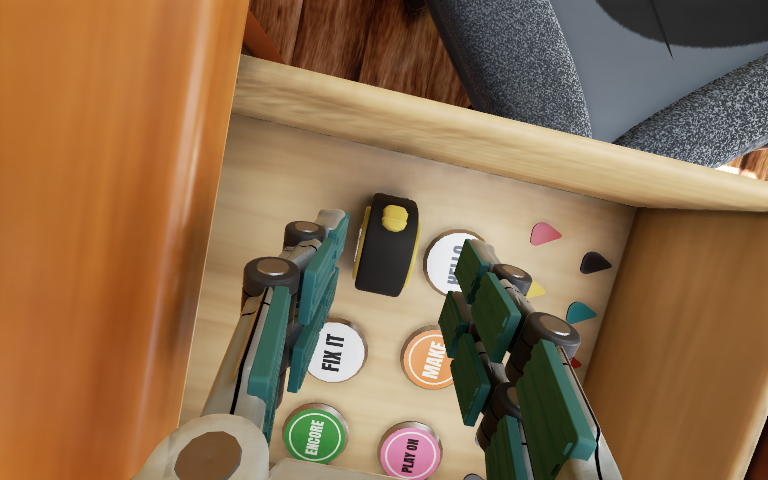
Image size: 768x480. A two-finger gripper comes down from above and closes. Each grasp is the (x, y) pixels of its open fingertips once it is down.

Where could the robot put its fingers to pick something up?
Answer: [[343, 233], [427, 252]]

